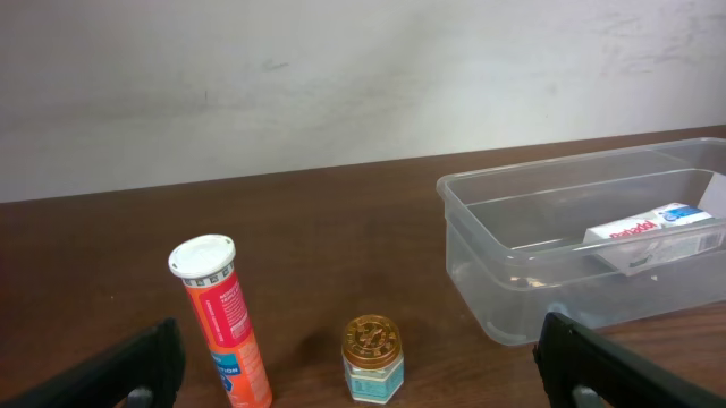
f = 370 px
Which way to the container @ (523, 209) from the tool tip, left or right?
right
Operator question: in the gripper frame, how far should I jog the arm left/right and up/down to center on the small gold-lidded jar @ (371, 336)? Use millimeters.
right 6 mm, then down 115 mm
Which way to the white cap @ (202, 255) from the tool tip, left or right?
left
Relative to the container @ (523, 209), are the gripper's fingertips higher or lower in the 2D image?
lower
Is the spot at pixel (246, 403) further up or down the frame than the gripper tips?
down
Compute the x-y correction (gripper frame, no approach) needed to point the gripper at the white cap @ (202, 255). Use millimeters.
left 86 mm, then down 39 mm
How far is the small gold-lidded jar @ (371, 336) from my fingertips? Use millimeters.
160 mm
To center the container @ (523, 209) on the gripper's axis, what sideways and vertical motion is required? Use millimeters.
right 162 mm, then down 95 mm
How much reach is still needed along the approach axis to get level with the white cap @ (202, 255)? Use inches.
3.7 in
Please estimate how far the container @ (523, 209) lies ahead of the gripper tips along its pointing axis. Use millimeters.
262 mm
